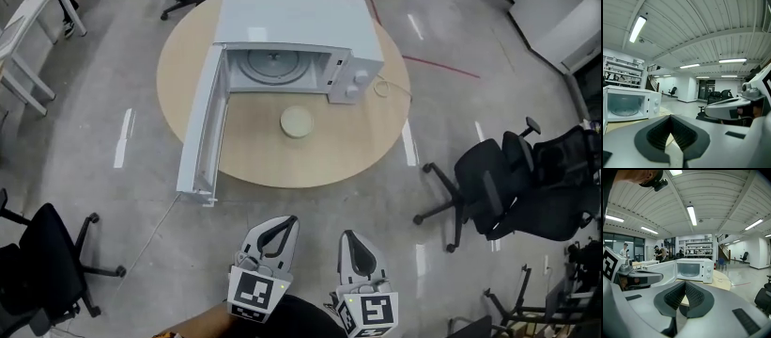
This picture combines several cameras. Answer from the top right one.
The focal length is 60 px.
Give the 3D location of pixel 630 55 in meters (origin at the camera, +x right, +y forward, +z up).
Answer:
(-2.969, 2.305, 1.629)

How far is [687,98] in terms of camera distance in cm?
550.7

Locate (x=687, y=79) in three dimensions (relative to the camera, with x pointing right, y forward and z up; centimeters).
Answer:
(4.4, 568.1, 37.1)

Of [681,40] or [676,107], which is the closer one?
[681,40]

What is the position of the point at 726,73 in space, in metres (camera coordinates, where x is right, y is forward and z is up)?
(3.327, 5.051, 0.832)

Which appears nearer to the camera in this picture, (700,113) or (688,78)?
(700,113)

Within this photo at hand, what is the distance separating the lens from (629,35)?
4.420 feet

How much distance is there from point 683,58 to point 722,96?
3.074 meters

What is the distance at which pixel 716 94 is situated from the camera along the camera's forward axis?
2.024 meters

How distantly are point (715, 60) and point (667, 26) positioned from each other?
10.233 ft

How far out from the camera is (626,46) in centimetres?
191.1

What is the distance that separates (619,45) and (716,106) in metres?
4.179

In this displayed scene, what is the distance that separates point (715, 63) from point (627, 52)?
16.597 feet

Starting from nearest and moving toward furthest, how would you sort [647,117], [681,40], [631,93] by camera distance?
[631,93] < [647,117] < [681,40]

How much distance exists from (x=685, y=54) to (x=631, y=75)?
295.9 centimetres

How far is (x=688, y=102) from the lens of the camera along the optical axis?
18.985 feet

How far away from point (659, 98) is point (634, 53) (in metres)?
3.762

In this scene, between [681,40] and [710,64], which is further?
[710,64]

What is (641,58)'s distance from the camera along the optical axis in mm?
2881

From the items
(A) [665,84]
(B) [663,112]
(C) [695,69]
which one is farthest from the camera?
(A) [665,84]

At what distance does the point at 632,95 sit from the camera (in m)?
0.504

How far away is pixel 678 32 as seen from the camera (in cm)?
176.4

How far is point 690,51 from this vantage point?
9.532 feet
